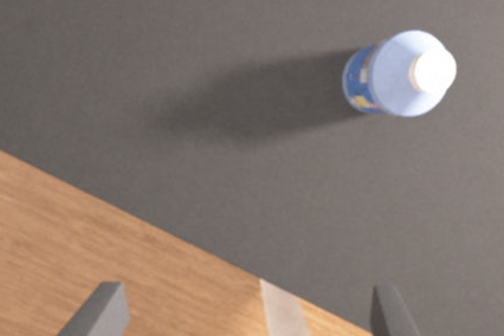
I want to know how far the bottle at (399, 75) is from the camera.
[1] 72.6 cm
[2] 33.5 cm
2
From the fingertips, how far forward (along the gripper axis) is the surface at (13, 47)?
[1] 15.5 cm
[2] 74.5 cm
[3] 33.9 cm
3
Looking at the gripper, is the bottle at (399, 75) off to its left or its right?
[1] right
[2] left
1
Vertically, in the tool's frame, how far is it from the tool tip's line to the bottle at (399, 75)? (Unit: cm)
1.9 cm up
is it lined up with the surface at (288, 149) within 5 cm or not
[1] Yes
[2] No
2
How far does the hand have to reach forward to get level with the surface at (327, 147)?
[1] 36.3 cm
[2] 17.9 cm
1
Sideways, where's the surface at (13, 47) compared to the fingertips?
[1] 25.0 cm right
[2] 25.0 cm left
2
